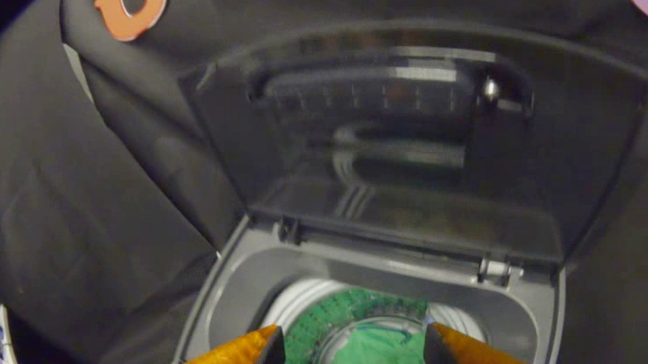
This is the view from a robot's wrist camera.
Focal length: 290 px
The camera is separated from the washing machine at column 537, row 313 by 19.0 centimeters.
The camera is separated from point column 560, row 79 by 12.0 centimeters.
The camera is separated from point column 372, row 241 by 29.5 centimeters.
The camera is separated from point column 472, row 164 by 20.0 centimeters.
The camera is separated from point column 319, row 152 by 24.8 centimeters.
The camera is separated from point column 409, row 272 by 25.7 centimeters.
